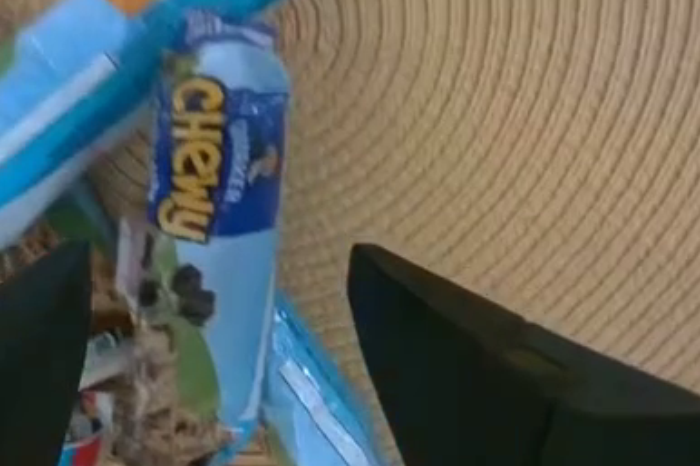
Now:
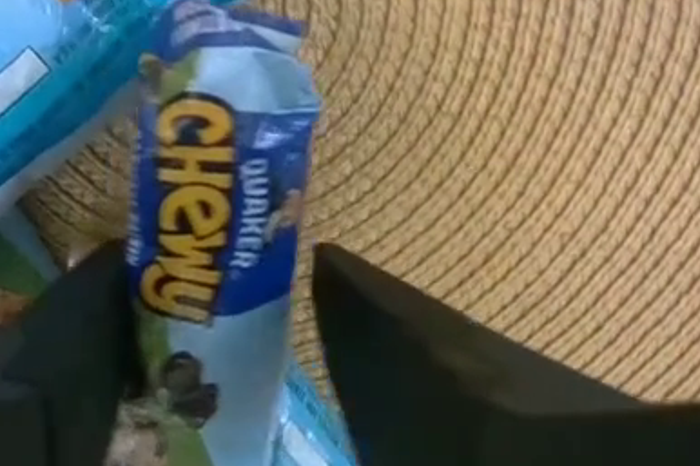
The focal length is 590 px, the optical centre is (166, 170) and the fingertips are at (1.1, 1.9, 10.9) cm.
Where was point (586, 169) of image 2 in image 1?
[544, 166]
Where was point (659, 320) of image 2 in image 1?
[610, 293]
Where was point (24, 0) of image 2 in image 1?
[99, 17]
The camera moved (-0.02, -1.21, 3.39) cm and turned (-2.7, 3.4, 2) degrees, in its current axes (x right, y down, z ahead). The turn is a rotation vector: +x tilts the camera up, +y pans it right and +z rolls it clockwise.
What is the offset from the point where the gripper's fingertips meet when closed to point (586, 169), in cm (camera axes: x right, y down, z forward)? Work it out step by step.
In image 1: (544, 166)
Lens distortion: small
Without the rotation = (544, 166) rotated by (2.7, -3.4, -2) degrees = (496, 127)
Parallax in x = 496 - 586 = -90 px
Pixels from centre = 496 - 166 = 330 px
Depth = (focal length · move right - pixels from centre · move ahead) / parallax = (590 · (-0.02) - 330 · 3.39) / (-90) = (-11.8 - 1118.7) / (-90) = -1130.5 / (-90) = 12.6 cm
Right of the camera = (x - centre x) · depth / focal length = (586 - 166) · 12.6 / 590 = 9.0 cm
Down from the camera = (y - centre y) · depth / focal length = (169 - 170) · 12.6 / 590 = 0.0 cm
From the fingertips = (right, down, depth) - fingertips = (9.0, 0.0, 12.6) - (1.1, 1.9, 10.9) = (7.9, -1.9, 1.7) cm
Would the fingertips close on that exact spot? no
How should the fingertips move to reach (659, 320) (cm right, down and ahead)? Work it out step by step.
In image 1: (610, 293)
Lens distortion: small
Without the rotation = (610, 293) rotated by (2.7, -3.4, -2) degrees = (558, 246)
Parallax in x = 558 - 659 = -101 px
Pixels from centre = 558 - 166 = 392 px
Depth = (focal length · move right - pixels from centre · move ahead) / parallax = (590 · (-0.02) - 392 · 3.39) / (-101) = (-11.8 - 1328.88) / (-101) = -1340.68 / (-101) = 13.3 cm
Right of the camera ≈ 11.3 cm
Down from the camera ≈ 3.4 cm
From the fingertips = (right, down, depth) - fingertips = (11.3, 3.4, 13.3) - (1.1, 1.9, 10.9) = (10.2, 1.5, 2.4) cm
Would the fingertips close on that exact spot? no
